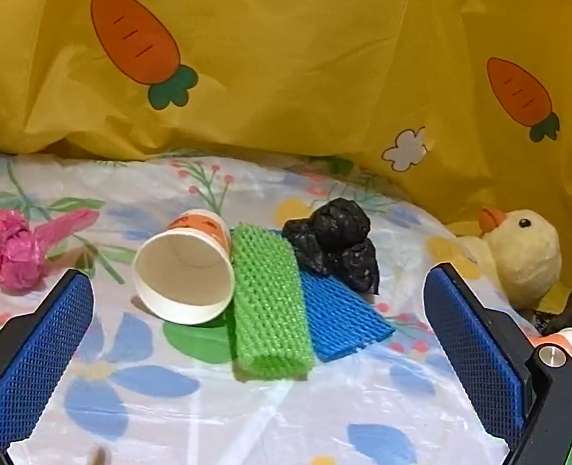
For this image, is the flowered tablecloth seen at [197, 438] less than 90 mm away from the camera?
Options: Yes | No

No

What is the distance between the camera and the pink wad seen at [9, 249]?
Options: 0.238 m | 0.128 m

0.238 m

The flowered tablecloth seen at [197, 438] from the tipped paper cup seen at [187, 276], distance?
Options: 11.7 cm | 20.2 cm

11.7 cm

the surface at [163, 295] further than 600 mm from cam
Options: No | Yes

No

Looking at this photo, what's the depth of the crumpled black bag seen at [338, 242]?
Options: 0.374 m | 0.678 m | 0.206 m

0.374 m

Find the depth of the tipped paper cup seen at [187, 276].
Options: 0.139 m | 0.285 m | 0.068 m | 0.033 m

0.285 m

